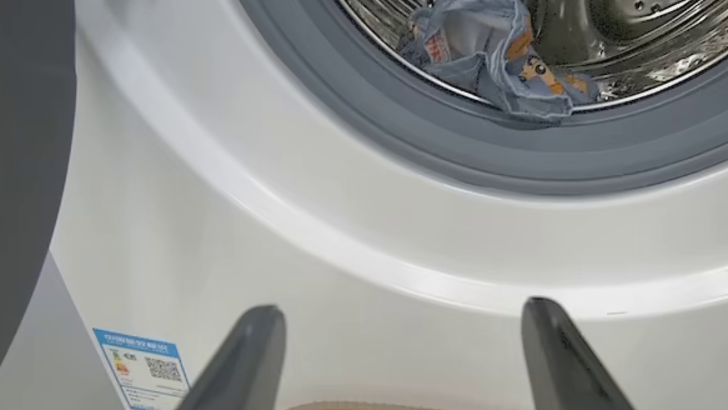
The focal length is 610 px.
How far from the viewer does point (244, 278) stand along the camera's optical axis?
15.59 inches

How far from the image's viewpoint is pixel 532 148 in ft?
1.054

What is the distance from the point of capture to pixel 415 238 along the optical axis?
36.9 centimetres

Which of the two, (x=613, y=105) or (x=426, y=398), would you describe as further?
(x=426, y=398)

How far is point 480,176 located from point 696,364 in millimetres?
183

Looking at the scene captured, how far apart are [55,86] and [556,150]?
9.26 inches

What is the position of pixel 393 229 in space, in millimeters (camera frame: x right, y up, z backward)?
(17, -15, -367)

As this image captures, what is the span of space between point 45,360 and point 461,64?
482 millimetres

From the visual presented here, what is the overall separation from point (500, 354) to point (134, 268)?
9.57 inches

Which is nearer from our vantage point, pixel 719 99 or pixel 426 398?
pixel 719 99

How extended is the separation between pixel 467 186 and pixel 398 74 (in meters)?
0.072

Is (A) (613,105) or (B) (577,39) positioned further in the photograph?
(B) (577,39)

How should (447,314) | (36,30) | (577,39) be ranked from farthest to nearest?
(577,39) > (447,314) > (36,30)

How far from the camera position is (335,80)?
12.45 inches

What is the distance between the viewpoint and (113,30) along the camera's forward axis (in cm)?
32.1

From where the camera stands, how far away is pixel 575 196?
13.10 inches

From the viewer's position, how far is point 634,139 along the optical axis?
0.304 m

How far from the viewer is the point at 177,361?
0.471 m

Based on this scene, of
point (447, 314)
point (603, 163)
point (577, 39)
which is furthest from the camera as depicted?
point (577, 39)

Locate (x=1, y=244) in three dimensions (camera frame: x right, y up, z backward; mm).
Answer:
(-148, -16, -263)

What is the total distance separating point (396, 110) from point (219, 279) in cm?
16.5

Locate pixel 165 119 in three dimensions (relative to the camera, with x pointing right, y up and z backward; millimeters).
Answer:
(-106, 46, -340)

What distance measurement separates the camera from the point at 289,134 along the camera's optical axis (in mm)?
343
